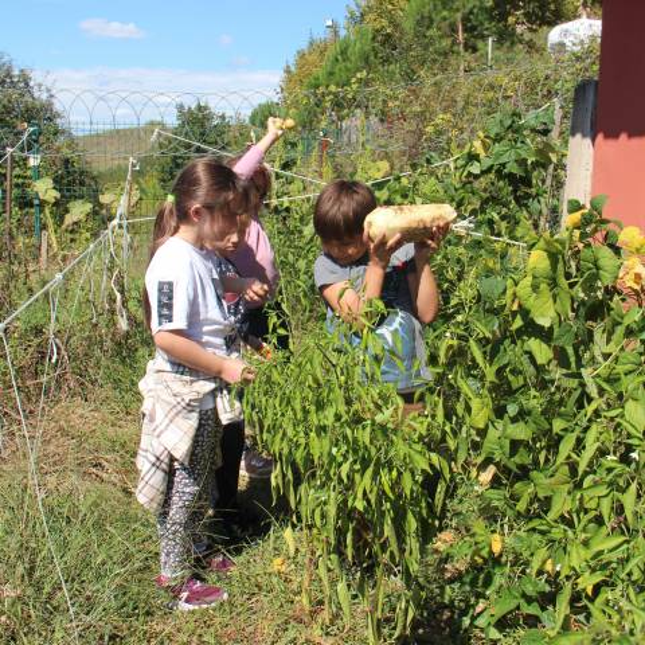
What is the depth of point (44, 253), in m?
5.074
